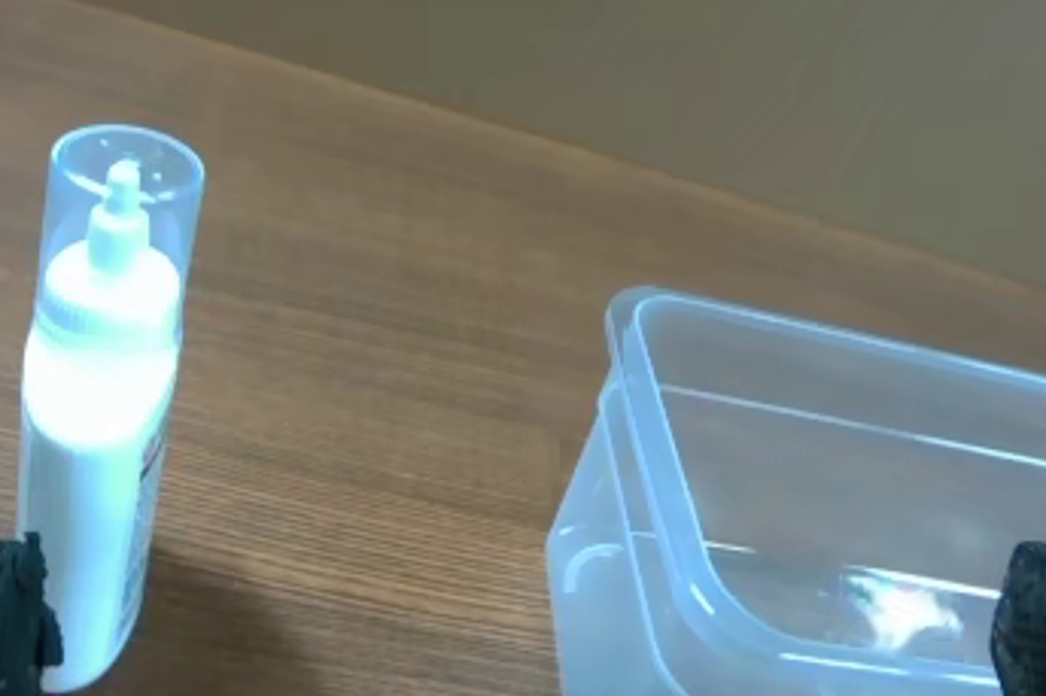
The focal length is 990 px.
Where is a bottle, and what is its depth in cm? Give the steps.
Position in the image: (104, 423)
Endpoints: (23, 401), (167, 420)
Size in pixels = sqrt((167 - 23)^2 + (420 - 401)^2) = 145 px
Physical size ≈ 2.9 cm
Depth = focal length * physical size / size in pixels = 990 * 2.9 / 145 = 19.8 cm
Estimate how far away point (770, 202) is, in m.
0.648
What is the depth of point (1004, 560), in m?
0.375
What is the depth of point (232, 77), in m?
0.554
